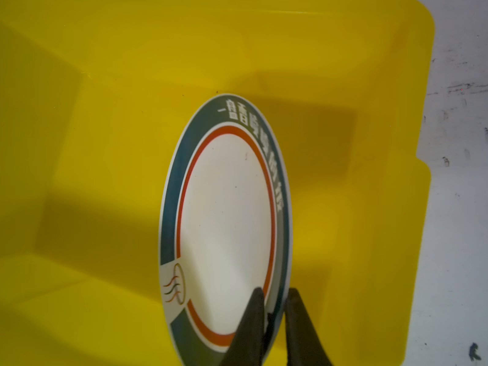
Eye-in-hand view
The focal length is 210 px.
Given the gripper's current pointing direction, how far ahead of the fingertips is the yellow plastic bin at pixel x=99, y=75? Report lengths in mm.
roughly 212 mm
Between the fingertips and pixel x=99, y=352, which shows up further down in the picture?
pixel x=99, y=352
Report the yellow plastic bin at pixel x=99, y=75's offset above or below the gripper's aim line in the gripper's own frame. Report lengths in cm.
8.3 cm up
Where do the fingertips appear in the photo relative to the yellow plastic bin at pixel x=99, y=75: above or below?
below
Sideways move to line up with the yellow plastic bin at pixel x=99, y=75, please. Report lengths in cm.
20.4 cm to the left
